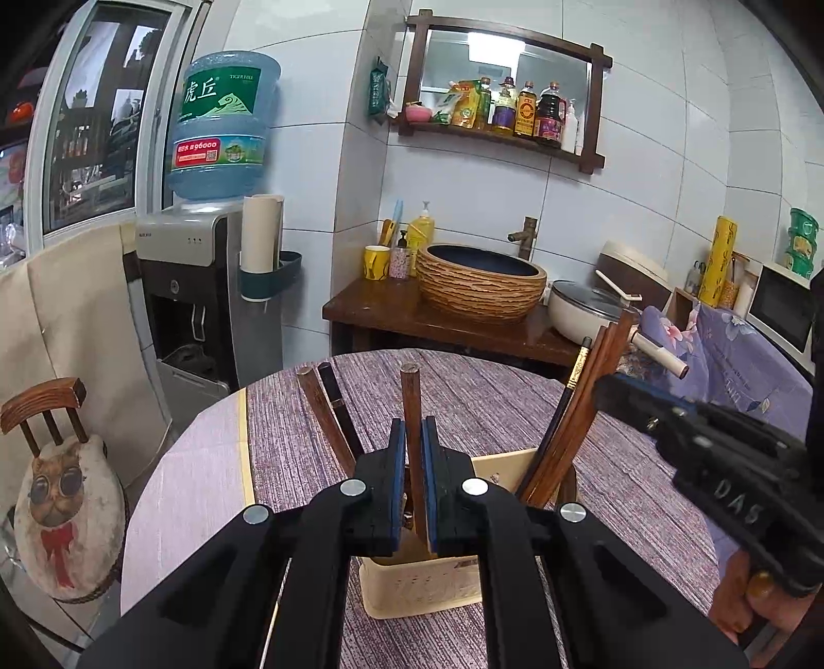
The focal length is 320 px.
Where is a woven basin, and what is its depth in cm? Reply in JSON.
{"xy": [478, 283], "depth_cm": 72.5}
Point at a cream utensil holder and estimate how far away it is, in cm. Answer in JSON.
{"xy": [427, 587], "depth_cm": 15.5}
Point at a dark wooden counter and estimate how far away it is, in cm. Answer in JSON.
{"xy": [391, 308], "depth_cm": 82.2}
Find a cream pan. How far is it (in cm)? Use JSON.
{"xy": [582, 308], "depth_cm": 69.4}
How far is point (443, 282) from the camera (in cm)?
77.0
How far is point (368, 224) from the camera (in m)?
1.01
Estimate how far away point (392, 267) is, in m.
1.04
